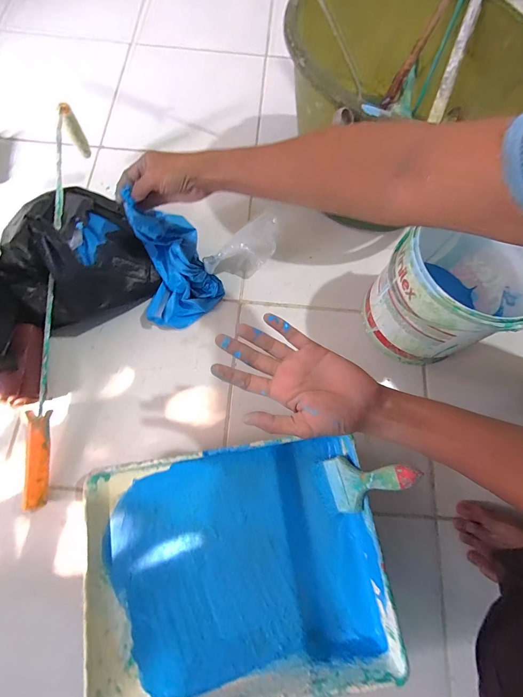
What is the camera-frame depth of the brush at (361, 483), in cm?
36.7
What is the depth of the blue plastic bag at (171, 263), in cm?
48.4
